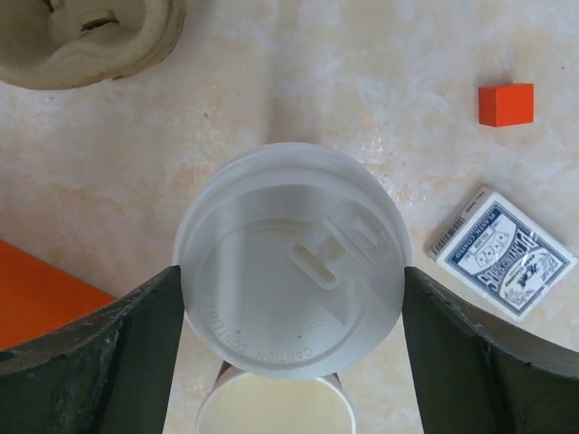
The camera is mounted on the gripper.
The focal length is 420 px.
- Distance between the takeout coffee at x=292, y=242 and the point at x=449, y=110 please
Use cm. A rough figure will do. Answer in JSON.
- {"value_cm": 20}
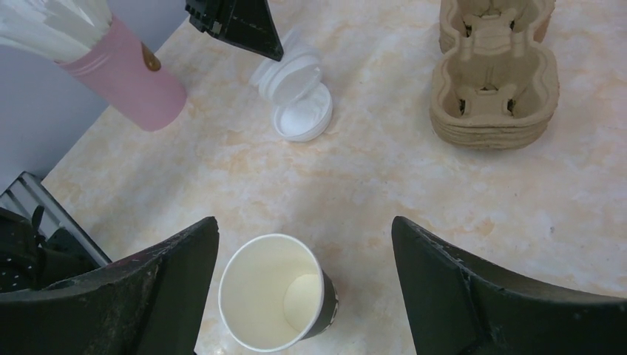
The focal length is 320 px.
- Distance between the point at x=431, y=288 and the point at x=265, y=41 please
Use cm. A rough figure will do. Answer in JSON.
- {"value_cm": 31}
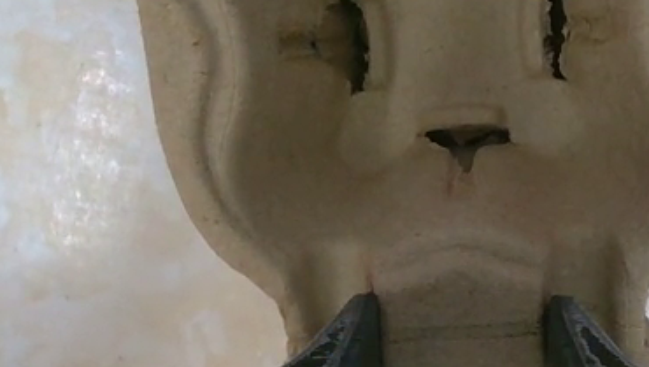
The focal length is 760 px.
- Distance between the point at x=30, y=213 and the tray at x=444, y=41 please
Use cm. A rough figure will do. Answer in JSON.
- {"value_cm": 14}
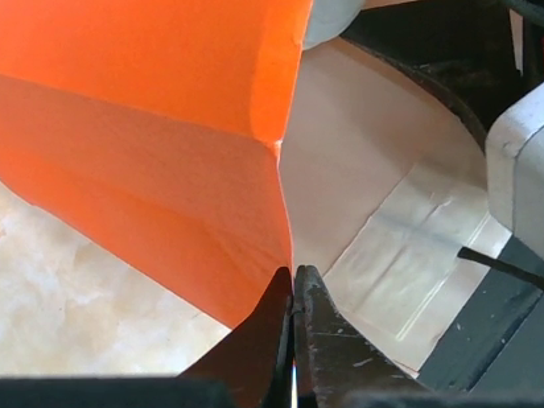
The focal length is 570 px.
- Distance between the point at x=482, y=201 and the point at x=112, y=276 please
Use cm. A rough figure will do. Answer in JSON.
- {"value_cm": 22}
